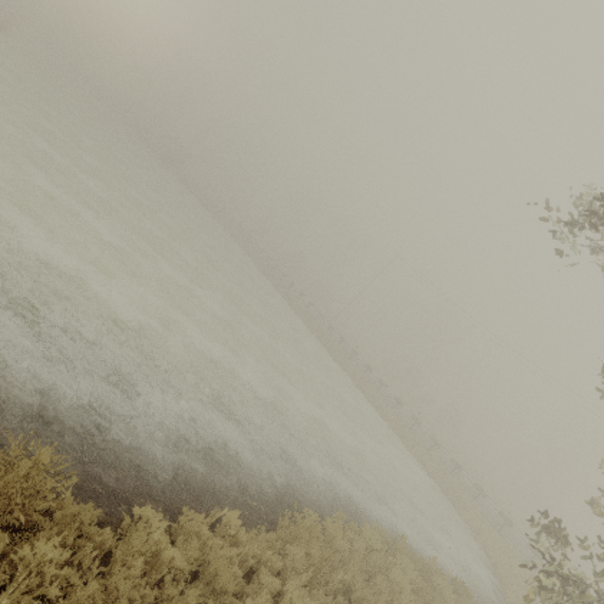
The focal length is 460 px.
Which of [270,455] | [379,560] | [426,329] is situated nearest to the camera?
[379,560]

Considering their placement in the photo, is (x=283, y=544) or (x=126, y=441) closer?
(x=126, y=441)

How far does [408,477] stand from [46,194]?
19.0m

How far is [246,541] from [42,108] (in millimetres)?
30530

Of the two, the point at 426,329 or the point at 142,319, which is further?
the point at 426,329

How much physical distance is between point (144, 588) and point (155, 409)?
3937 millimetres

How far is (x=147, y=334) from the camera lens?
1209 cm

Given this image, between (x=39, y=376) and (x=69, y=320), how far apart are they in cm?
248

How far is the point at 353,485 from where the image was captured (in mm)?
14335

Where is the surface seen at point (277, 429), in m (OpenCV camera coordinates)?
(-0.65, 3.61, 13.37)

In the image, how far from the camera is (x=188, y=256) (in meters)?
25.7

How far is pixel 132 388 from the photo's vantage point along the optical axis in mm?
9212

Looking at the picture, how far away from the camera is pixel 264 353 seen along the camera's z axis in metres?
20.4

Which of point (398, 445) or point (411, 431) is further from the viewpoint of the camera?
point (411, 431)

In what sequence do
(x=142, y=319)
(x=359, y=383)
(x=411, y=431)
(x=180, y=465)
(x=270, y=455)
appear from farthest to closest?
(x=359, y=383), (x=411, y=431), (x=142, y=319), (x=270, y=455), (x=180, y=465)

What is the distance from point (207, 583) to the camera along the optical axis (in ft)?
20.4

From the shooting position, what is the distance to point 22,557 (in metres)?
4.22

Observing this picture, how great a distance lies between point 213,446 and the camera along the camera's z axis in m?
9.62
